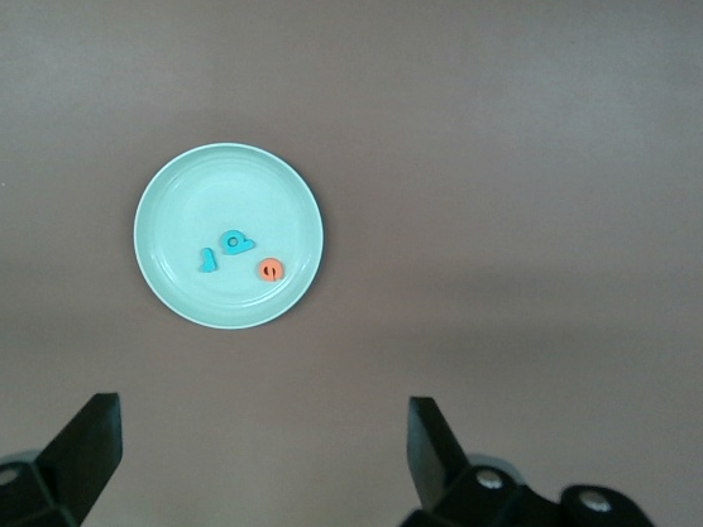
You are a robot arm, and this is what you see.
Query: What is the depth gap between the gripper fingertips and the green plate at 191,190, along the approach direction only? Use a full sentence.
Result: The approach depth from the fingertips to the green plate at 191,190 is about 0.37 meters.
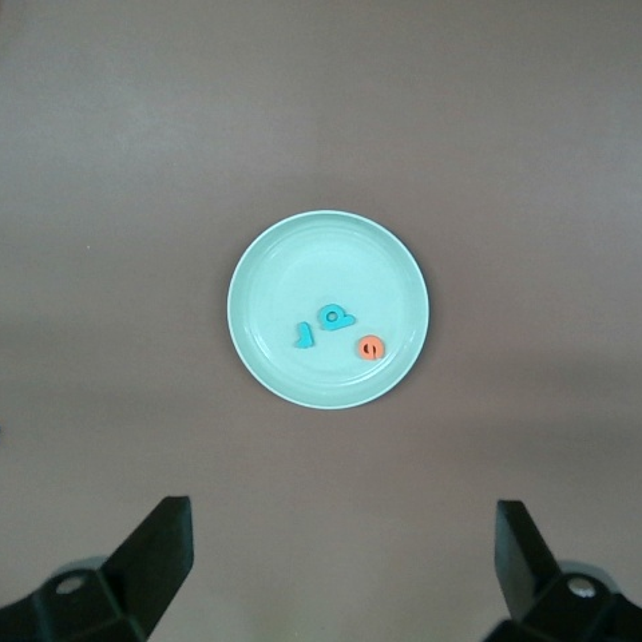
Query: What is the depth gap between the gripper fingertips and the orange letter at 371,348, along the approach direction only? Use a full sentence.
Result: The approach depth from the fingertips to the orange letter at 371,348 is about 0.37 meters.
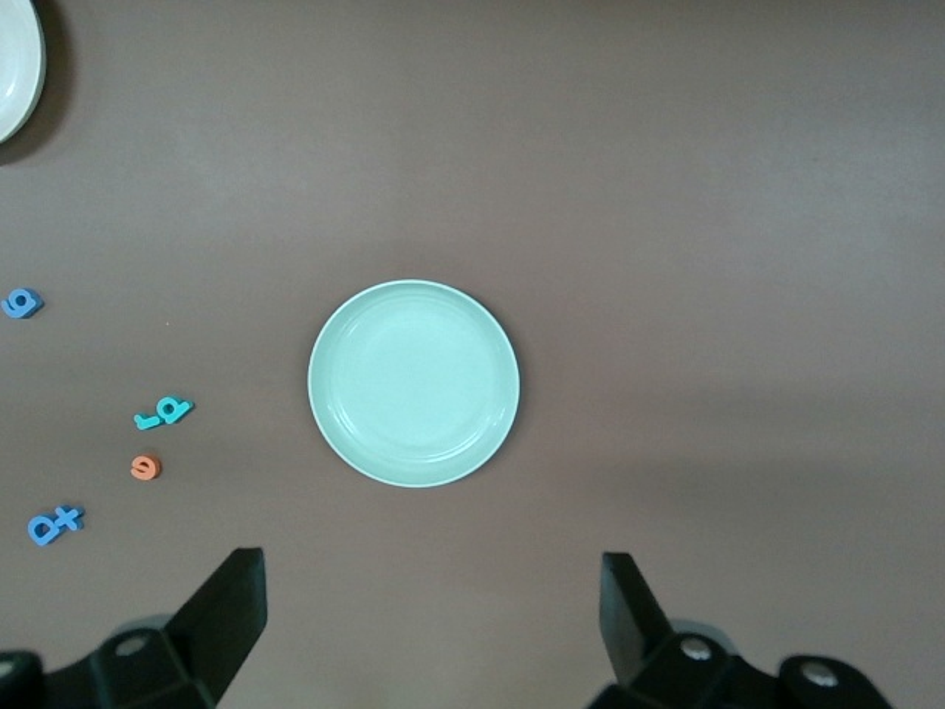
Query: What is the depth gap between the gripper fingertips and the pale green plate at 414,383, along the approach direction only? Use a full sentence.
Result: The approach depth from the fingertips to the pale green plate at 414,383 is about 0.39 meters.
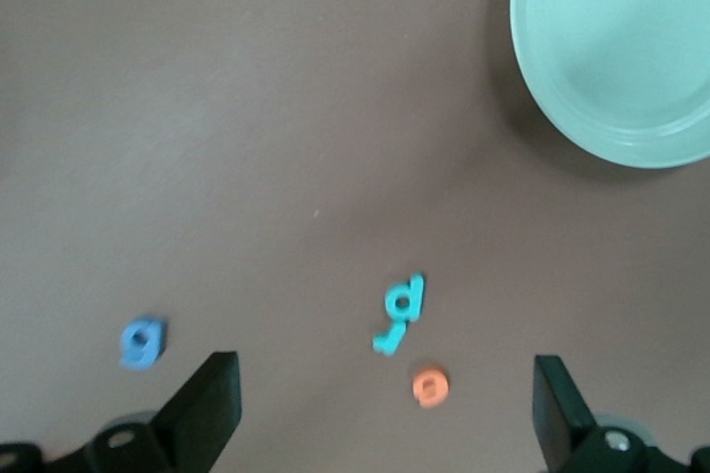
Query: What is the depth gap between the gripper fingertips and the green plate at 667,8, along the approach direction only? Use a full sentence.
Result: The approach depth from the fingertips to the green plate at 667,8 is about 0.18 meters.
